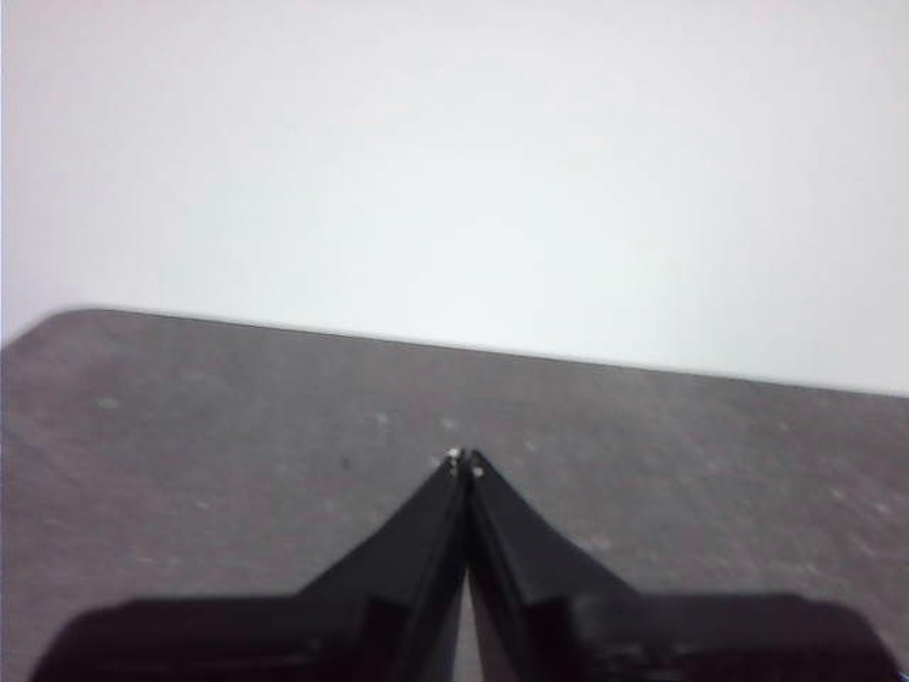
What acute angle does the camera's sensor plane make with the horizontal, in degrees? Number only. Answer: 68
